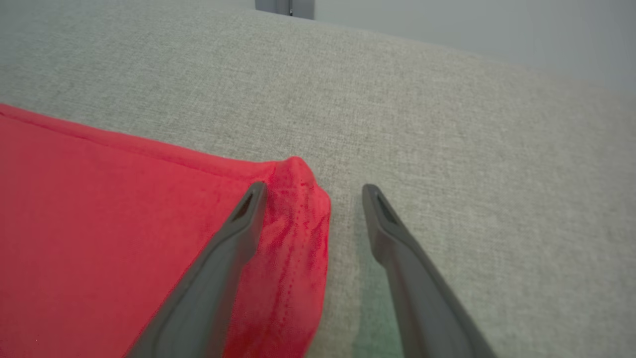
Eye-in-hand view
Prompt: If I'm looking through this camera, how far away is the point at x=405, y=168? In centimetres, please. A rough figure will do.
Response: About 12 centimetres.

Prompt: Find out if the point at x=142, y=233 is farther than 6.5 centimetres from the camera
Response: Yes.

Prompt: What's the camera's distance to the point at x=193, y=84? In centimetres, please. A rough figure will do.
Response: About 14 centimetres.

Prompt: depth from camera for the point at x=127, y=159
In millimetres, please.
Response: About 107 millimetres.

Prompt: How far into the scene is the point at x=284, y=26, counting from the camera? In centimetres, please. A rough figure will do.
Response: About 18 centimetres.

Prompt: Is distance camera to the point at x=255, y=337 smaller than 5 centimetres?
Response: No.

